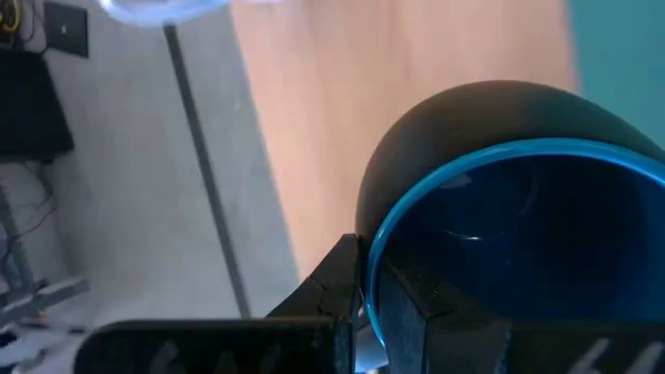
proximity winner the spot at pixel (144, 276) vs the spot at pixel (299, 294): the spot at pixel (299, 294)
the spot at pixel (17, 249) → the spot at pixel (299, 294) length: 241.2 cm
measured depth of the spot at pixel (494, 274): 14.1 cm
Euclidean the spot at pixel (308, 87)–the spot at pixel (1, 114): 200.7 cm
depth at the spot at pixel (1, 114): 152.3 cm
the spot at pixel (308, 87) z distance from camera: 22.5 cm
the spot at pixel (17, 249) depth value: 177.0 cm
